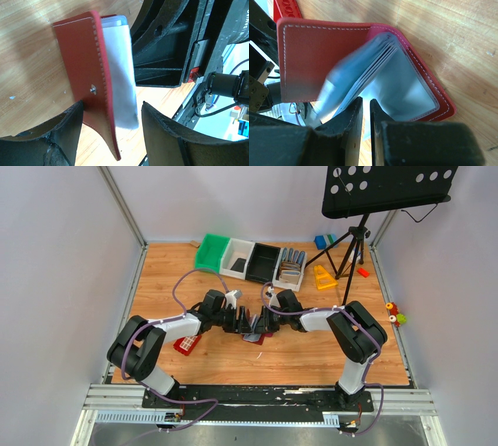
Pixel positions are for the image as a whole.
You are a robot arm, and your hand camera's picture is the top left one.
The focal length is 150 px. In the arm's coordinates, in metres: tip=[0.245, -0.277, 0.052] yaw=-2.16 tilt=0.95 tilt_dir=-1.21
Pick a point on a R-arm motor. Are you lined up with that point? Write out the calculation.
R-arm motor: pixel (248, 21)
Spot straight below the gripper: (112, 104)
Error right in the picture ≈ 0.063 m
Error up in the picture ≈ 0.073 m
Picture right, in the arm's axes = (cos(yaw), sin(yaw)) = (cos(-2.16), sin(-2.16)) = (-0.556, -0.831)
Picture up, in the arm's axes = (-sin(yaw), cos(yaw)) = (0.831, -0.556)
Move = error right × picture right + error up × picture up = 0.063 × (-0.556, -0.831) + 0.073 × (0.831, -0.556) = (0.026, -0.093) m
Goal = tip + move = (0.245, -0.277) + (0.026, -0.093) = (0.271, -0.370) m
Distance to move = √(0.026² + (-0.093)²) = 0.097 m
Lined up (within 0.02 m)? 0.097 ≥ 0.02, so no
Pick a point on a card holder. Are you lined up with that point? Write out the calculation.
Card holder: pixel (82, 60)
Spot straight below the gripper: (112, 104)
Error right in the picture ≈ -0.033 m
Error up in the picture ≈ 0.042 m
Picture right, in the arm's axes = (cos(yaw), sin(yaw)) = (cos(-2.16), sin(-2.16)) = (-0.556, -0.831)
Picture up, in the arm's axes = (-sin(yaw), cos(yaw)) = (0.831, -0.556)
Move = error right × picture right + error up × picture up = -0.033 × (-0.556, -0.831) + 0.042 × (0.831, -0.556) = (0.053, 0.004) m
Goal = tip + move = (0.245, -0.277) + (0.053, 0.004) = (0.298, -0.273) m
Distance to move = √(0.053² + 0.004²) = 0.053 m
Lined up (within 0.02 m)? 0.053 ≥ 0.02, so no
